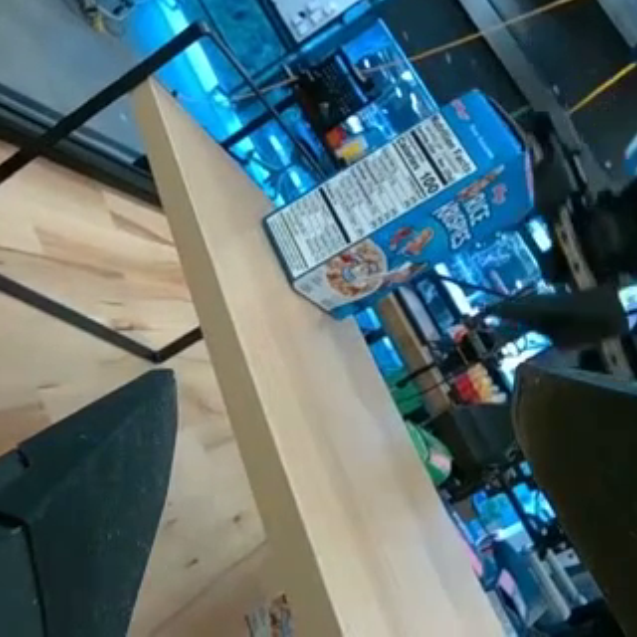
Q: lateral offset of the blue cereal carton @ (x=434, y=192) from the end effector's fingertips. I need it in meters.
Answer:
0.053 m to the right, roughly.
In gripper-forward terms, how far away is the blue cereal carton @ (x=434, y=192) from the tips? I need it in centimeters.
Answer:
Something like 17.6 cm.
